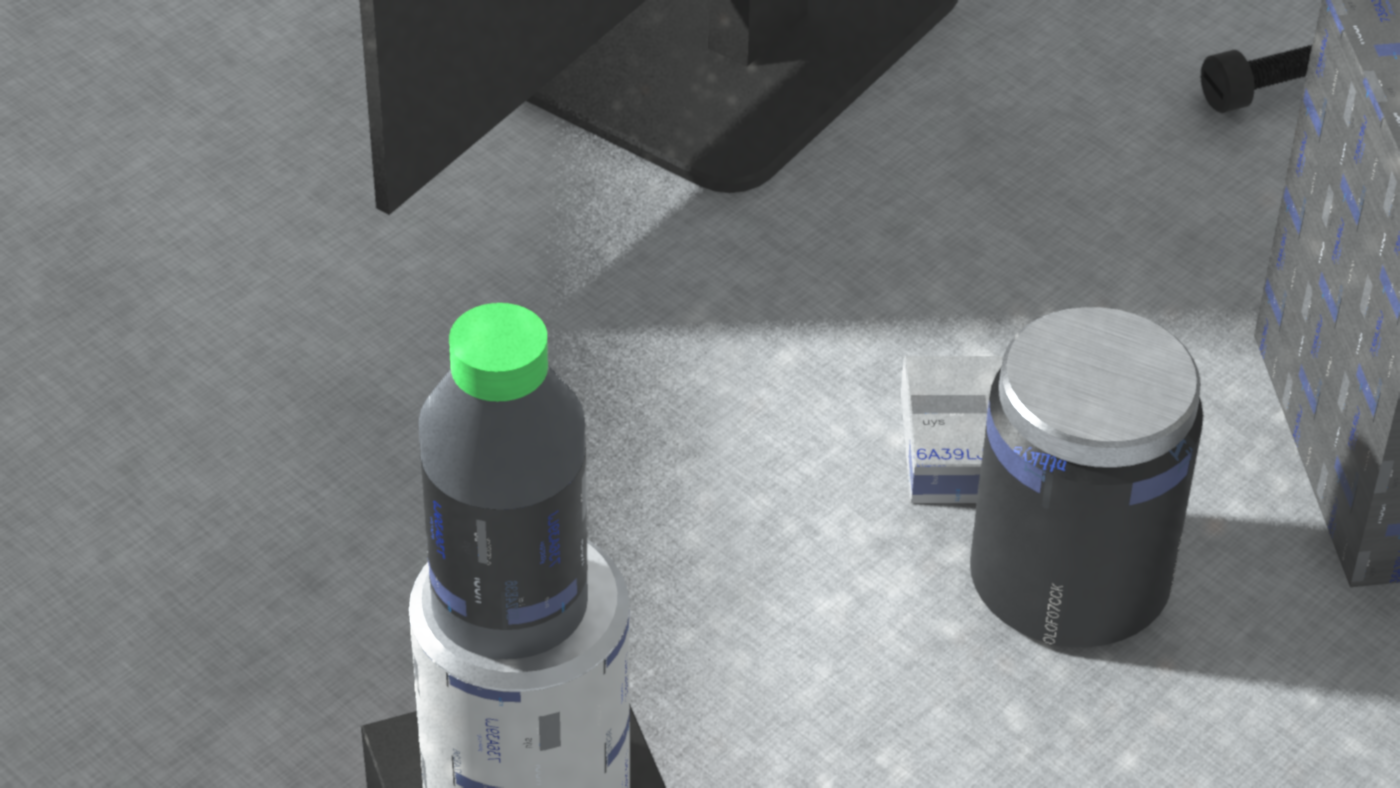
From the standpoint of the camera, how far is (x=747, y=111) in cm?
155.8

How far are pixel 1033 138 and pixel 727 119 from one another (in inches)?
6.15

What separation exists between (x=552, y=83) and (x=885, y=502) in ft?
1.06

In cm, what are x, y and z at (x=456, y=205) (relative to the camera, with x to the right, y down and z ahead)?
(-12.1, -9.3, 151.9)

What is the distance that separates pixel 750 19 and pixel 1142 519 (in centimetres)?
41.4

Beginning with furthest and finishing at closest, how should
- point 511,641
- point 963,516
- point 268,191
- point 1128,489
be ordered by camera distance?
point 268,191
point 963,516
point 1128,489
point 511,641

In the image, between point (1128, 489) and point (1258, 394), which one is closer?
point (1128, 489)

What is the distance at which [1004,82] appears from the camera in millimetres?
1593

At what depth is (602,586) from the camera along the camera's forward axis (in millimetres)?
1035

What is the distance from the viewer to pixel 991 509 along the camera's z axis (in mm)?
1296

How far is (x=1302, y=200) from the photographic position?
137.0cm

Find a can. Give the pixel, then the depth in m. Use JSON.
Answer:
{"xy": [528, 699], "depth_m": 1.013}

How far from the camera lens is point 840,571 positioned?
4.444 feet

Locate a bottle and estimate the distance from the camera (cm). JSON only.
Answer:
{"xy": [504, 490], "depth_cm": 95.4}

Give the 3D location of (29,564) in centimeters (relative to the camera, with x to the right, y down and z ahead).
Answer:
(-29.5, 7.5, 135.0)

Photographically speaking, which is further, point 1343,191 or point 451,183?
point 451,183

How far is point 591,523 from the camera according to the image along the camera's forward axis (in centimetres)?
137.2

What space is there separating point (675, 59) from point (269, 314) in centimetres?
26.5

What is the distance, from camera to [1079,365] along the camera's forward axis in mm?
1265
